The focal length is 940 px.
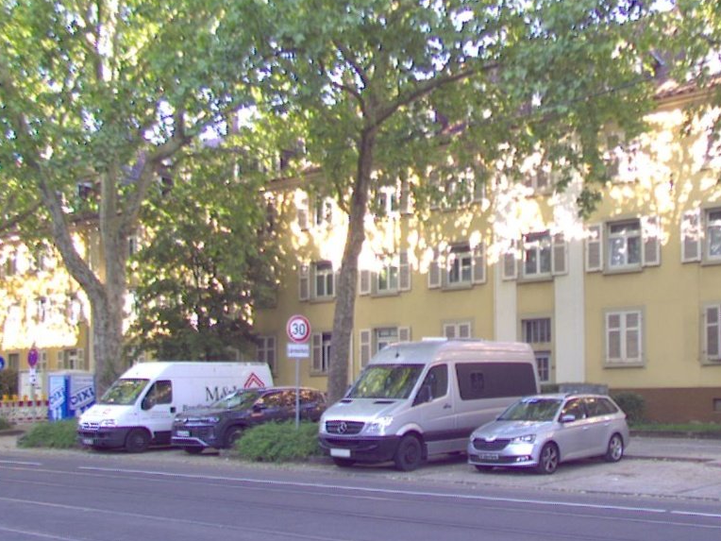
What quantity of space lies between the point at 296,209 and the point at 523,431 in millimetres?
24469

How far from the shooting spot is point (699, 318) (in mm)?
27882

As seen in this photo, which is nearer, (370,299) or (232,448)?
(232,448)

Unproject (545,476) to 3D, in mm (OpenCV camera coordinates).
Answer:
(3445, 3673, 16926)

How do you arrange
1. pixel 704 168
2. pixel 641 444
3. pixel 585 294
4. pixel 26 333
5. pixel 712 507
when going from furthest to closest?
pixel 26 333, pixel 585 294, pixel 704 168, pixel 641 444, pixel 712 507

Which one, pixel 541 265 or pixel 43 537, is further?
pixel 541 265

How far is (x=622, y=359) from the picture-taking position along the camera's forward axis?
29.5m

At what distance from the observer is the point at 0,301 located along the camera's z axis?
56.4 metres

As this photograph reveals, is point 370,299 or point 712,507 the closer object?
point 712,507

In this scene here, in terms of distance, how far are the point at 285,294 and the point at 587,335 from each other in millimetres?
14708

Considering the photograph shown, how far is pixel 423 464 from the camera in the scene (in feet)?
60.9

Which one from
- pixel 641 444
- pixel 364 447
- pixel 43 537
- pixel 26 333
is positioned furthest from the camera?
pixel 26 333

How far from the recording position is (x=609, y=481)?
626 inches

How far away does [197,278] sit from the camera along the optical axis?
44572 millimetres

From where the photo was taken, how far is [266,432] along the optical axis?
21.5 metres

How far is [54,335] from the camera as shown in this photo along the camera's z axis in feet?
171

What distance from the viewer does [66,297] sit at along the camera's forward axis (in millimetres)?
51665

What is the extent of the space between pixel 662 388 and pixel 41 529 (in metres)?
22.3

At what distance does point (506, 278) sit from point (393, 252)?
5632 millimetres

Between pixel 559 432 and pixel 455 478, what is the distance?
215 centimetres

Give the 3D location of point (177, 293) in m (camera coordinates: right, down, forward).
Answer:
(-7.29, 0.93, 38.78)

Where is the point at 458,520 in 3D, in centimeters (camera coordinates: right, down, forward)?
(110, 270, 1024)

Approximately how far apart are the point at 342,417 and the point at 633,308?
47.3 feet
